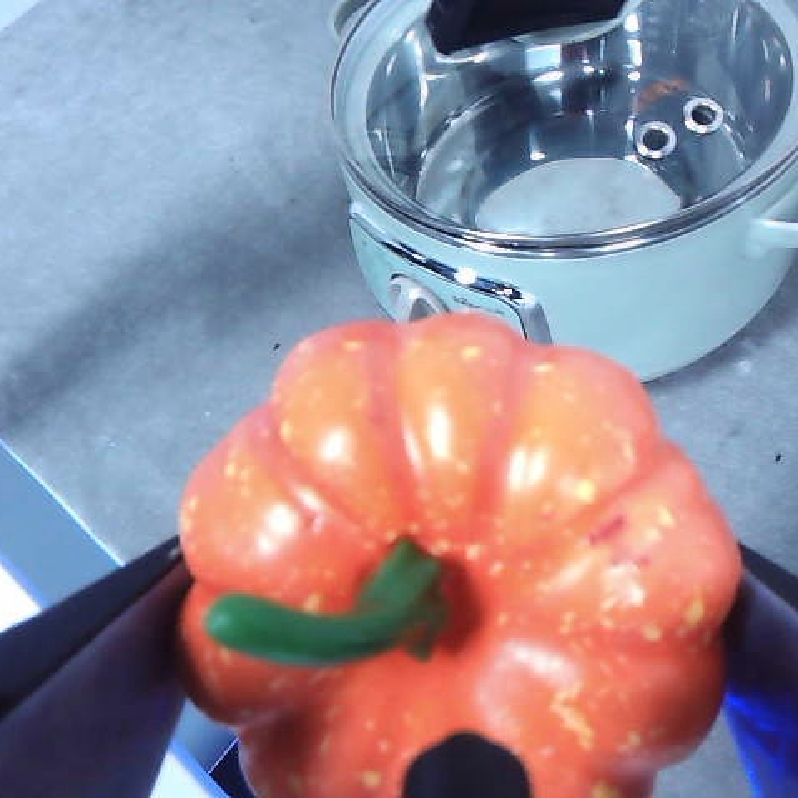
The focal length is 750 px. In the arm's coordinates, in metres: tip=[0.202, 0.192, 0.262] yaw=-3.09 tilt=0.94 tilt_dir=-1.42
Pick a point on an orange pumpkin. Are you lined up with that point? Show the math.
Orange pumpkin: pixel (458, 557)
Going straight down, the gripper lands at: (453, 541)
Error right in the picture: about 0.005 m
Error up in the picture: about -0.018 m
Picture right, in the arm's axes = (cos(yaw), sin(yaw)) = (cos(-3.09), sin(-3.09)) = (-0.999, -0.052)
Picture up, in the arm's axes = (-sin(yaw), cos(yaw)) = (0.052, -0.999)
Move = error right * picture right + error up * picture up = 0.005 * (-0.999, -0.052) + (-0.018) * (0.052, -0.999) = (-0.006, 0.018) m
Target = tip + move = (0.202, 0.192) + (-0.006, 0.018) = (0.196, 0.210) m
Length of the move = sqrt((-0.006)^2 + 0.018^2) = 0.019 m
Lined up (within 0.02 m)? 0.019 < 0.02, so yes
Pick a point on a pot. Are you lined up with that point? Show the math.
Pot: pixel (607, 250)
Going straight down, the gripper lands at: (453, 541)
Error right in the picture: about 0.049 m
Error up in the picture: about 0.169 m
Picture right, in the arm's axes = (cos(yaw), sin(yaw)) = (cos(-3.09), sin(-3.09)) = (-0.999, -0.052)
Picture up, in the arm's axes = (-sin(yaw), cos(yaw)) = (0.052, -0.999)
Move = error right * picture right + error up * picture up = 0.049 * (-0.999, -0.052) + 0.169 * (0.052, -0.999) = (-0.040, -0.171) m
Target = tip + move = (0.202, 0.192) + (-0.040, -0.171) = (0.162, 0.021) m
Length of the move = sqrt((-0.040)^2 + (-0.171)^2) = 0.176 m
Lined up (within 0.02 m)? 0.176 >= 0.02, so no
